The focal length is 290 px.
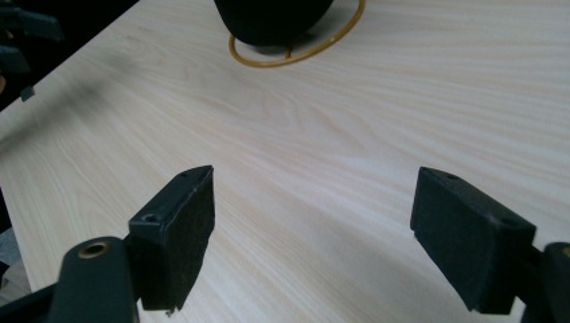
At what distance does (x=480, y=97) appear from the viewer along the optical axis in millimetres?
194

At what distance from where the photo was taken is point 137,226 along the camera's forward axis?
0.06 meters

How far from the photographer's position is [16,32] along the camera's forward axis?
0.34 m

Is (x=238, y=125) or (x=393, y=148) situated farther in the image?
(x=238, y=125)

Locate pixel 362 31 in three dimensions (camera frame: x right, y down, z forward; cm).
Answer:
(7.4, -12.3, 27.4)

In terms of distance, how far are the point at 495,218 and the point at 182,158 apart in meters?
0.25

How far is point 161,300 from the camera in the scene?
69mm

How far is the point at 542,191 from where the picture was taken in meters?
0.15

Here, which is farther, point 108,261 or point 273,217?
point 273,217

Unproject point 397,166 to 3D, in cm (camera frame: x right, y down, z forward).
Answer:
(7.4, 0.3, 18.9)

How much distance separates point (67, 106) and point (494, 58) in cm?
51.4

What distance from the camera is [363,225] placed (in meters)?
0.18

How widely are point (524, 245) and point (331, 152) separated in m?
0.15

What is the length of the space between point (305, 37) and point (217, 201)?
0.19m

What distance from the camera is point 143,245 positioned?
0.214 ft

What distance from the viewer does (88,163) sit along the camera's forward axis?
324 millimetres

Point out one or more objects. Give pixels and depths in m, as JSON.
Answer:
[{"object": "dark cap", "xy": [273, 18], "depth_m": 0.263}]

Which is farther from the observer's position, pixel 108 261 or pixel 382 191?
pixel 382 191
